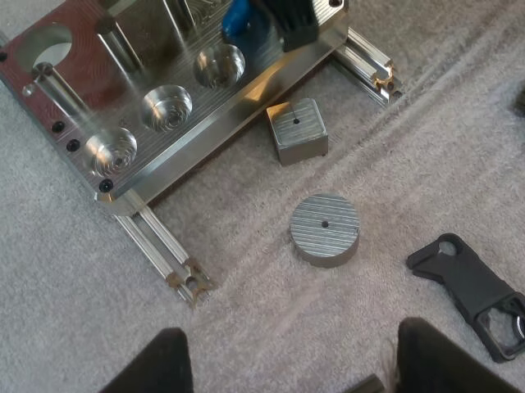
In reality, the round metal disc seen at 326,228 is 5 cm wide.
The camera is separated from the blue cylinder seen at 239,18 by 38 cm.
